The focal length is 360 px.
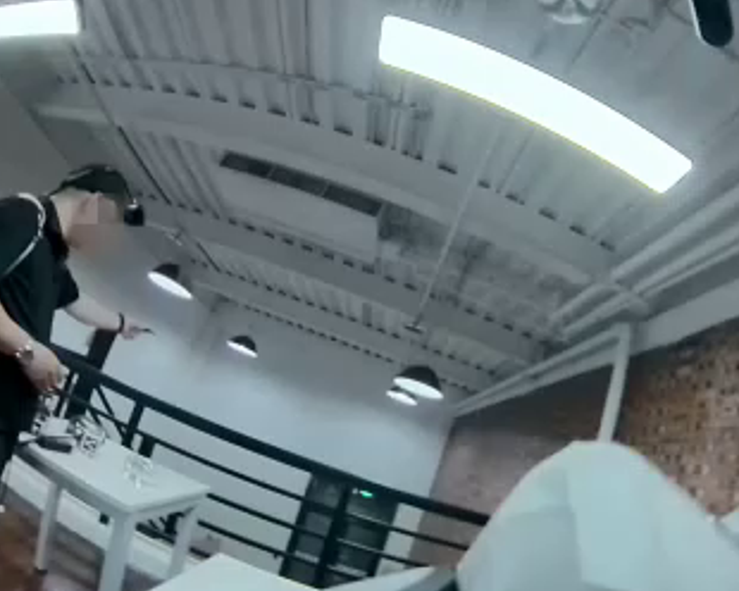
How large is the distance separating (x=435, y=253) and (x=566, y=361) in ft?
5.218

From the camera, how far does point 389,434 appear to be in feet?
15.306

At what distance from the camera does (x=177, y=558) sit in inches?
44.81

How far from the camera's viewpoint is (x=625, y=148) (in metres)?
1.034

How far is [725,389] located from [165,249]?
608.8cm

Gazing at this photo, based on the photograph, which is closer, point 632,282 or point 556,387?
point 632,282

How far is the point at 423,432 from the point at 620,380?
3.176 meters

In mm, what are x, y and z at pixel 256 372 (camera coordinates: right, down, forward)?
(-1608, 1029, 4993)

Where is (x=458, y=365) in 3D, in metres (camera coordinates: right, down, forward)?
(1.234, 0.958, 4.828)

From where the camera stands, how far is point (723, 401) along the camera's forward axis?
1144mm

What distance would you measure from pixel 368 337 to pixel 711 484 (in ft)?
14.093

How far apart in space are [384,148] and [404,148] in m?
0.122

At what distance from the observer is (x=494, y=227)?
86.92 inches

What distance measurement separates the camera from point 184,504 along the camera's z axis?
1.132 m

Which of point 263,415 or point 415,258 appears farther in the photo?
point 263,415

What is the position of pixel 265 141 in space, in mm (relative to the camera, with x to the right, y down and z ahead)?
(-679, -1001, 2380)

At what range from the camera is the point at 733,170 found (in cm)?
125.9

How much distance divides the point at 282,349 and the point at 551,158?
4.243 meters

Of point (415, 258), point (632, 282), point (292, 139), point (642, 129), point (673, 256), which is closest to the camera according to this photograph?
point (642, 129)

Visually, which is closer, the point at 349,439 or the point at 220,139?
the point at 220,139

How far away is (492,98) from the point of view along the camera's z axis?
3.832 ft

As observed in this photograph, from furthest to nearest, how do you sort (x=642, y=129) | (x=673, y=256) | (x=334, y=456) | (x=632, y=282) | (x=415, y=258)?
(x=334, y=456)
(x=415, y=258)
(x=632, y=282)
(x=673, y=256)
(x=642, y=129)

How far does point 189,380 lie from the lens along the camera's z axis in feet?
16.152
